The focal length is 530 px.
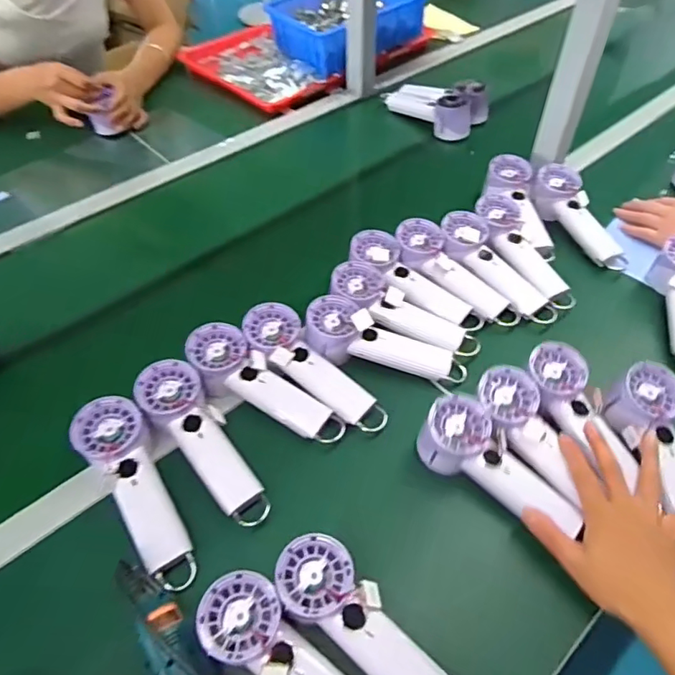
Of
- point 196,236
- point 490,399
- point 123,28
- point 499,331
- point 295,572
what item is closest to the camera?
point 295,572

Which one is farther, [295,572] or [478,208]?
[478,208]

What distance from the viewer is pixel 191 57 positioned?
46.02 inches

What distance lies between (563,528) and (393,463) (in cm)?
17.5

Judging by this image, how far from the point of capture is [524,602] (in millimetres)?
499

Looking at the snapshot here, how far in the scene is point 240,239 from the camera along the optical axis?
0.926 m

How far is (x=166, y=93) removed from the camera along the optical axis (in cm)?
113.7

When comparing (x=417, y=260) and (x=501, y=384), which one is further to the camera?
(x=417, y=260)

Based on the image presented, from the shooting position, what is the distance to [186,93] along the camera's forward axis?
1136mm

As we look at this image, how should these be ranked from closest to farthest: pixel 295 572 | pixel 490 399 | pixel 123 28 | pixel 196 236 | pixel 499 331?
pixel 295 572 → pixel 490 399 → pixel 499 331 → pixel 196 236 → pixel 123 28

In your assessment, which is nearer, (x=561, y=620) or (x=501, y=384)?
(x=561, y=620)

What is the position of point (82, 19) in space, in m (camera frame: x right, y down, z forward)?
(-0.488, -0.611, 1.042)

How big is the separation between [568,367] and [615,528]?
172 millimetres

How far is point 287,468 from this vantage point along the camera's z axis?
1.842 feet

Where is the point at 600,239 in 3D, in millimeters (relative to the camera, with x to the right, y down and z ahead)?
(373, -138, 737)

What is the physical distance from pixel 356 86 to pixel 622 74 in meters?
1.890

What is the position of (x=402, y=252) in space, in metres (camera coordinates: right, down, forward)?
(0.087, -0.112, 0.697)

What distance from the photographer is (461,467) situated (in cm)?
54.1

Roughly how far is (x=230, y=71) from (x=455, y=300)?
73.7 centimetres

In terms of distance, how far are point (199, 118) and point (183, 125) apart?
37mm

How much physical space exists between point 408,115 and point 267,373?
2.162ft

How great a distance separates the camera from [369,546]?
540 millimetres

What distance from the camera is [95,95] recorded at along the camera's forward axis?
3.070 feet
